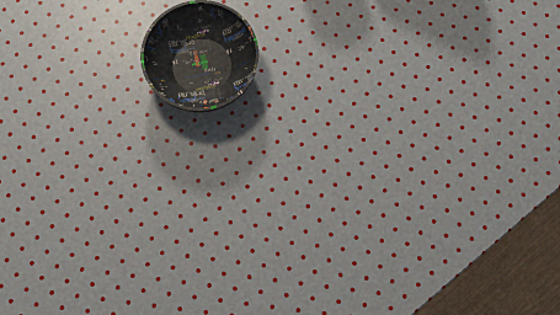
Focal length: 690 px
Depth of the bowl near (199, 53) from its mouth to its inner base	40 mm
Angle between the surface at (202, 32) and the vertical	56 deg
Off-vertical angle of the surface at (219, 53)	88 deg
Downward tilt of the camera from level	77 deg
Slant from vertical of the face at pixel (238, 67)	54 deg
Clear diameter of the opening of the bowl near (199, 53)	127 mm
